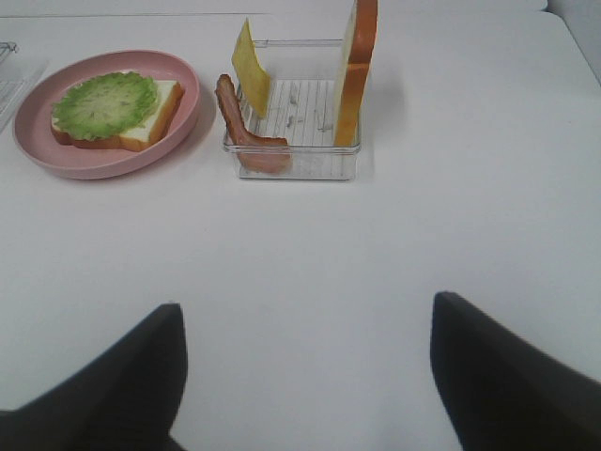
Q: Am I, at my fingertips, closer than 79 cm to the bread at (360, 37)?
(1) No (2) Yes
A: (2)
